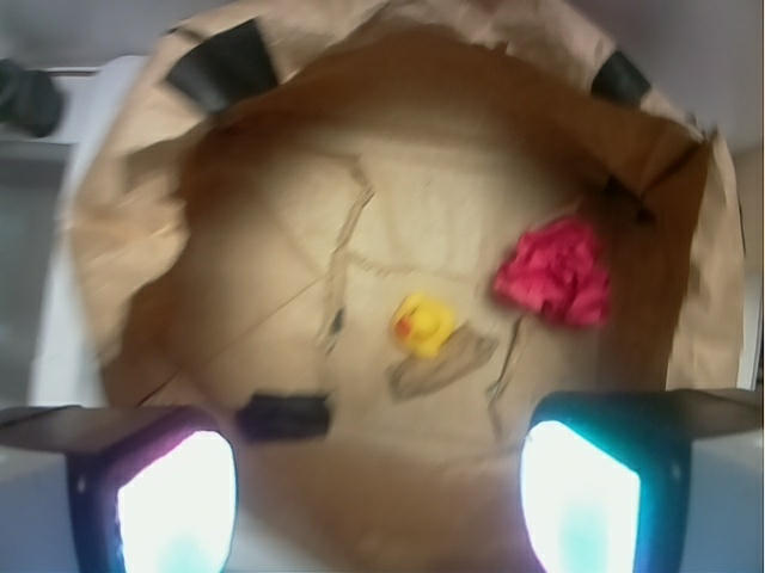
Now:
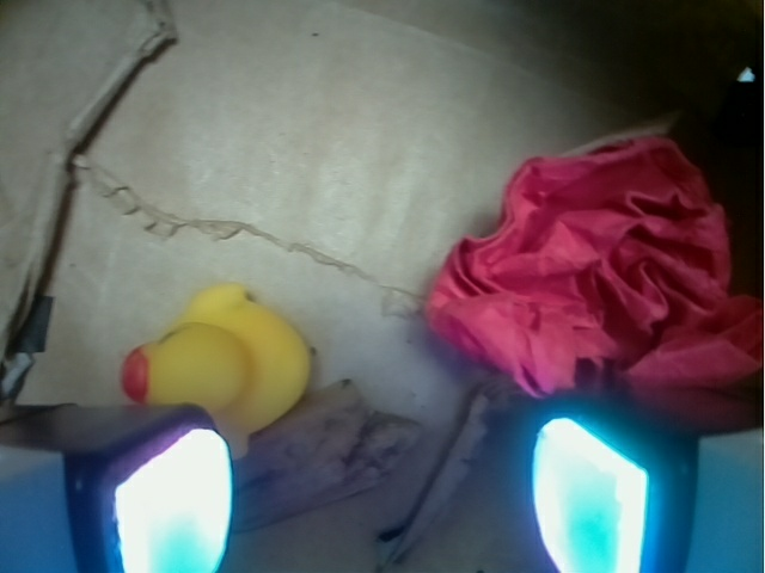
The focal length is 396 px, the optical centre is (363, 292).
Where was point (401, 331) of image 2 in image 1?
[484, 300]
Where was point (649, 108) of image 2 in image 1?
[578, 185]
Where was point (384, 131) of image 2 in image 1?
[464, 219]
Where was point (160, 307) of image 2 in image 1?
[388, 305]
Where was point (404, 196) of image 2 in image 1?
[476, 245]
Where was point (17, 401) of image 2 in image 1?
[333, 353]
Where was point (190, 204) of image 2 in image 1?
[392, 262]
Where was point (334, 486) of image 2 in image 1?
[469, 363]
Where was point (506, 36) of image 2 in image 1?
[508, 167]
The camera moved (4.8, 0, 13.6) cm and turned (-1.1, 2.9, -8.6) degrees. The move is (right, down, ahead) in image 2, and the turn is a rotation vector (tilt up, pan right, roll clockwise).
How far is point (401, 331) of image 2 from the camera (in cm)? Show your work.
Match in image 1: (484, 300)
Lens distortion: small
Without the rotation = (484, 300) rotated by (1.1, -2.9, 8.6) degrees = (460, 309)
Disparity in x = 460 − 401 = 59 px
Pixels from centre = 460 − 363 = 97 px
Depth = (focal length × move right − pixels from centre × move ahead) / disparity = (396 × 4.8 − 97 × 13.6) / 59 = (1900.8 − 1319.2) / 59 = 581.6 / 59 = 9.9 cm
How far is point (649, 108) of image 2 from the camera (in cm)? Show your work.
Match in image 1: (578, 185)
Lens distortion: too large to triangulate
Depth ≈ 9.9 cm
